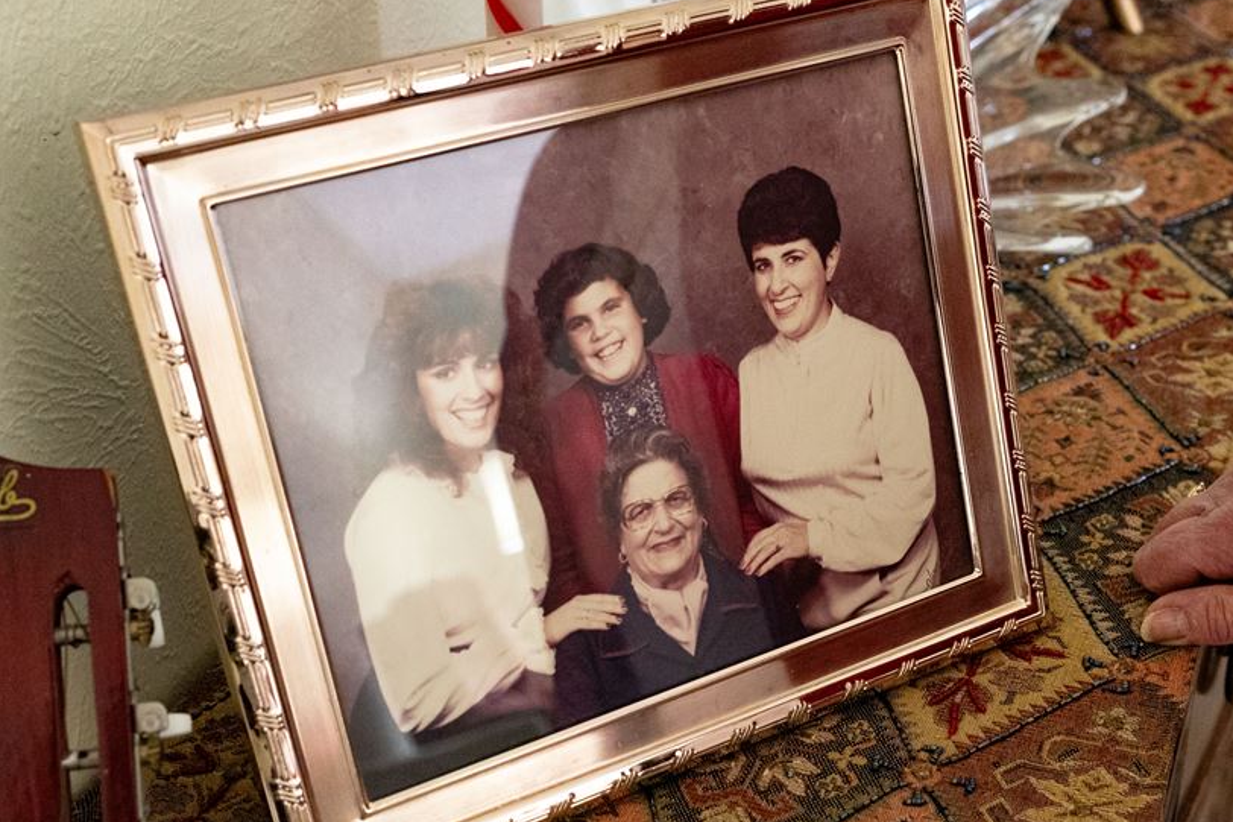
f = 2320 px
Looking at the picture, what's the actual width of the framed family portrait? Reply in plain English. Roughly 30.4 centimeters.
